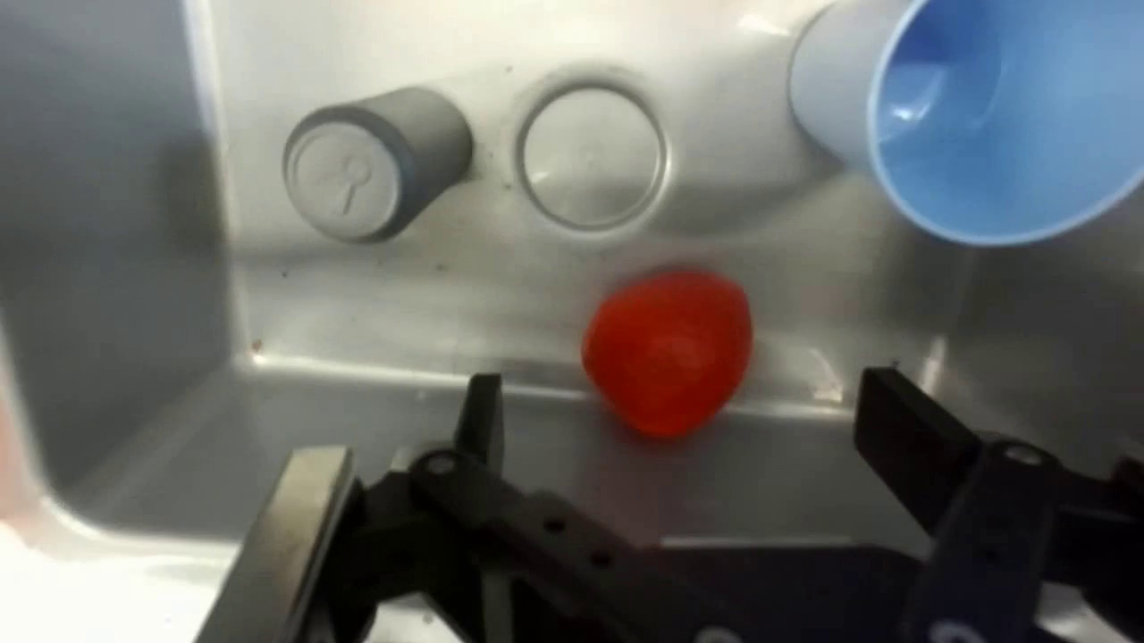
[request] Measure the width of the round grey disc from the image. I need it in centimeters. Digits only.
[reply] 4.0
[request] Which is farther out, the grey cylinder or the sink?
[reply] sink
